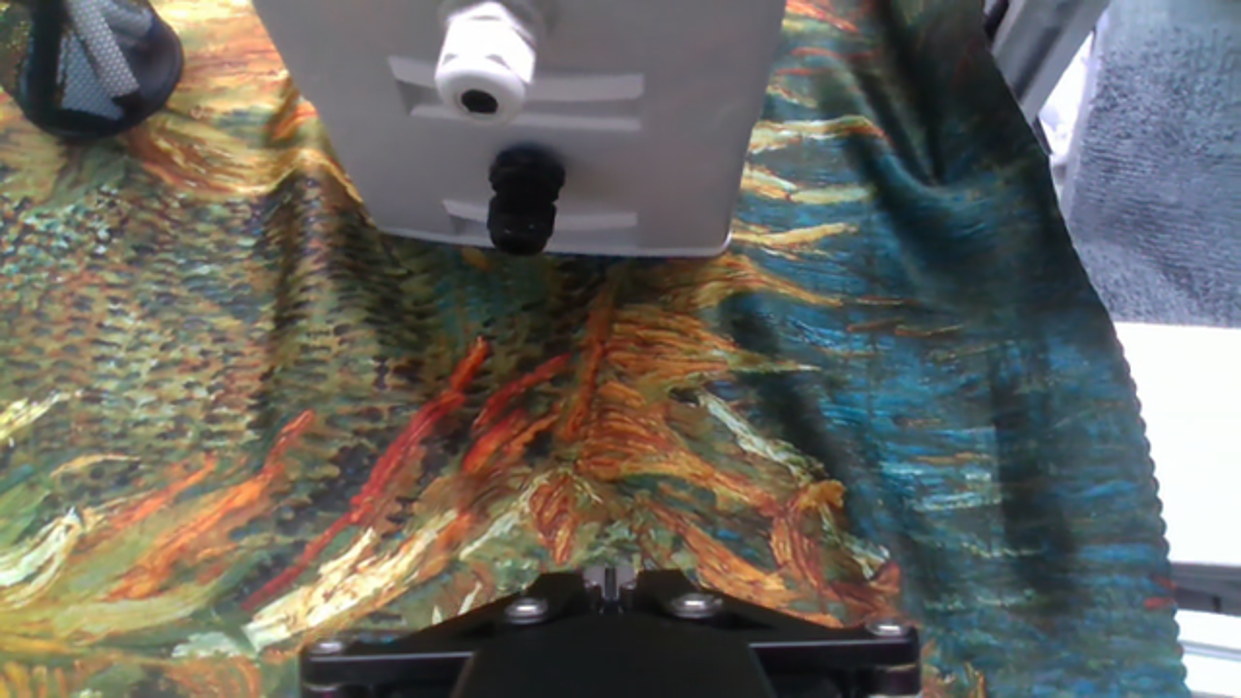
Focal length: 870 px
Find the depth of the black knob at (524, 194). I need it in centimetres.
32.8 centimetres
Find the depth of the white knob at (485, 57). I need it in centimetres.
24.3 centimetres
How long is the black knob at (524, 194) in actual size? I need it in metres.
0.041 metres
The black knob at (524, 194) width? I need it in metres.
0.024 metres
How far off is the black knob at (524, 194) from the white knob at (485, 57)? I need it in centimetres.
8.8 centimetres
